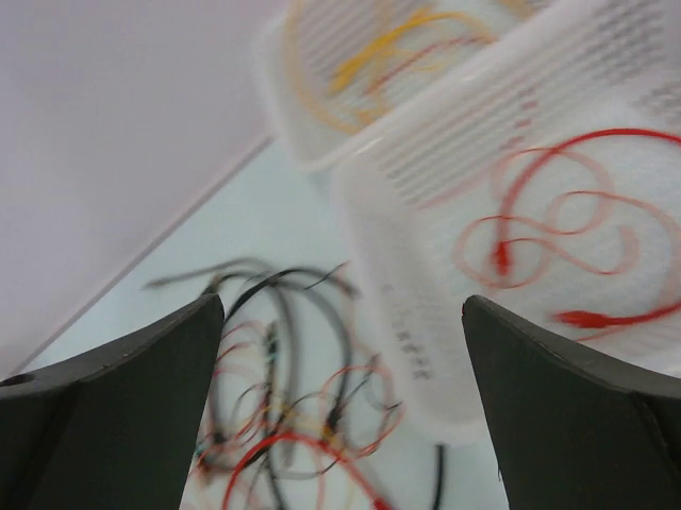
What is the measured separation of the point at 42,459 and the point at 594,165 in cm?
42.0

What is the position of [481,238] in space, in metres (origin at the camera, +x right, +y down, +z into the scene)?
(0.130, -0.018, 0.396)

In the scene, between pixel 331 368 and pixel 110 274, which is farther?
pixel 110 274

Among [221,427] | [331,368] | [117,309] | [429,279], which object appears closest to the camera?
[429,279]

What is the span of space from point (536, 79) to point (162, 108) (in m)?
0.445

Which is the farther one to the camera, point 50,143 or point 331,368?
point 50,143

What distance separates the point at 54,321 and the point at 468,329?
84.5 cm

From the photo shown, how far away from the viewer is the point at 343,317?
0.454 meters

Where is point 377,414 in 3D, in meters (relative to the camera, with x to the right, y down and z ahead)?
(0.031, 0.152, 0.401)

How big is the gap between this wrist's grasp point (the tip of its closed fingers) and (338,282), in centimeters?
31.9

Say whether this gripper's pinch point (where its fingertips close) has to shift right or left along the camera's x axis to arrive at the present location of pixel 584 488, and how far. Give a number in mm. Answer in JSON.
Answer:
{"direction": "right", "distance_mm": 46}

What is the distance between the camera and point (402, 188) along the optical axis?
1.361ft

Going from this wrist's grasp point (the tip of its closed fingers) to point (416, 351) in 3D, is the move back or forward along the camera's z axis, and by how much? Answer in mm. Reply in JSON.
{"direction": "forward", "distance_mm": 165}

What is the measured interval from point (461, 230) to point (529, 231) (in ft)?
0.206

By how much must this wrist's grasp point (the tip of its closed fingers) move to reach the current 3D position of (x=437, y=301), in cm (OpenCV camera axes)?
(8.8, 2.4, 24.2)

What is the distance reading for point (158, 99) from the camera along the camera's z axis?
1.727 feet

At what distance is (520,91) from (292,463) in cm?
42.3

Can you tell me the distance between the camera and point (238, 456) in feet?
1.532

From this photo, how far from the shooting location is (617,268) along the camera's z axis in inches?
13.05

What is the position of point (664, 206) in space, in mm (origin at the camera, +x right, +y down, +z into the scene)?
(255, -41, 328)

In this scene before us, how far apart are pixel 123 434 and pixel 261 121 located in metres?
0.585

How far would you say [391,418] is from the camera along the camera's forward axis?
15.46 inches

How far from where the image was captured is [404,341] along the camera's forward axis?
0.310 metres

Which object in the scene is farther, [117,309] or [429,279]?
[117,309]

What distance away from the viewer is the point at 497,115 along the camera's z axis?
1.229 feet

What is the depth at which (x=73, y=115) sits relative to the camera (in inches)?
19.70

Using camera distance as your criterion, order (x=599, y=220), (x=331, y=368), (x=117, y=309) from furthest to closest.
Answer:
(x=117, y=309) > (x=331, y=368) > (x=599, y=220)
